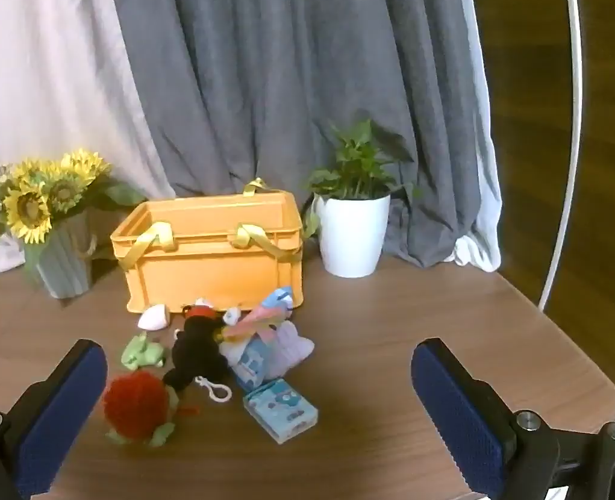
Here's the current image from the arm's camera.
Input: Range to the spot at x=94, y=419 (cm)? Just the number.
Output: 35.6
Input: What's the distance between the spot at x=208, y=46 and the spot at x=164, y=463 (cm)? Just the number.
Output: 65.2
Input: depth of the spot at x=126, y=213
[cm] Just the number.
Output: 71.0
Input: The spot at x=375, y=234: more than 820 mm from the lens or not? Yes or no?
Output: No
